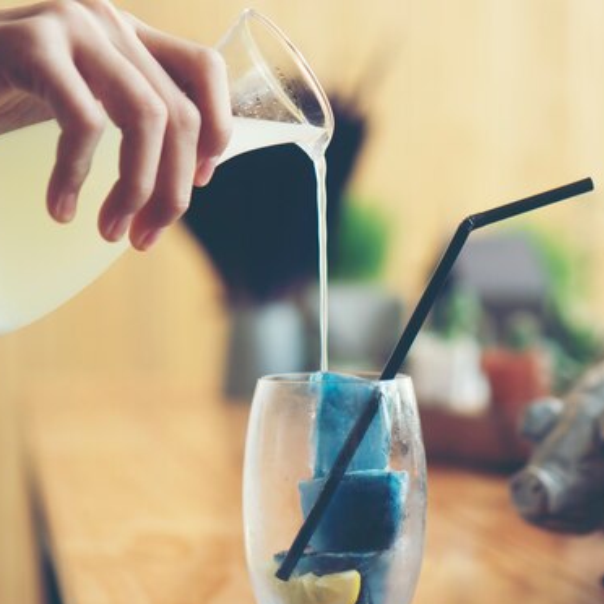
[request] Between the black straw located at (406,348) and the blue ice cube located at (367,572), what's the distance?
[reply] Approximately 0.092 m
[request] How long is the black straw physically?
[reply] Approximately 0.202 m
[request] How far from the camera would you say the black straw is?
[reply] Approximately 0.781 m
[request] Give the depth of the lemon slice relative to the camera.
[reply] Approximately 0.771 m
